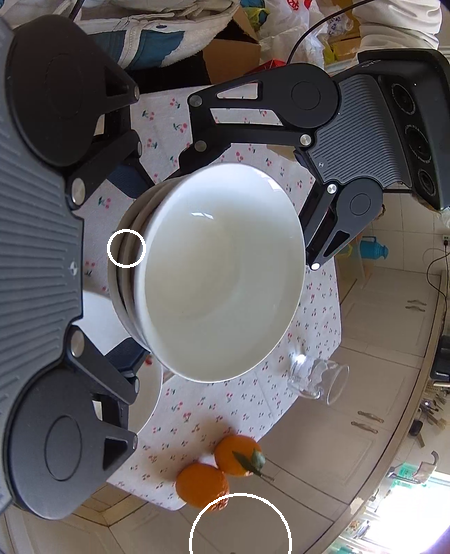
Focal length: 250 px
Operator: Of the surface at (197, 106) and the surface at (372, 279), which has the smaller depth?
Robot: surface at (197, 106)
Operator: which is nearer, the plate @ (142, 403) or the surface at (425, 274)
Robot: plate @ (142, 403)
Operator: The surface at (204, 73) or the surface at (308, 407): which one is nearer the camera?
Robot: surface at (204, 73)
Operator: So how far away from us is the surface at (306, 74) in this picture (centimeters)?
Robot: 10.2
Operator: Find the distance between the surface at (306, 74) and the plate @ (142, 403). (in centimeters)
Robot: 29.9
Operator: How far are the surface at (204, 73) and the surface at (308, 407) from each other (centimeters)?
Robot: 132.1
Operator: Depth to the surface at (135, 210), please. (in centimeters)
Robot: 9.9
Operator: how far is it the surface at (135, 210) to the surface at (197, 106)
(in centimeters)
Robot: 6.8
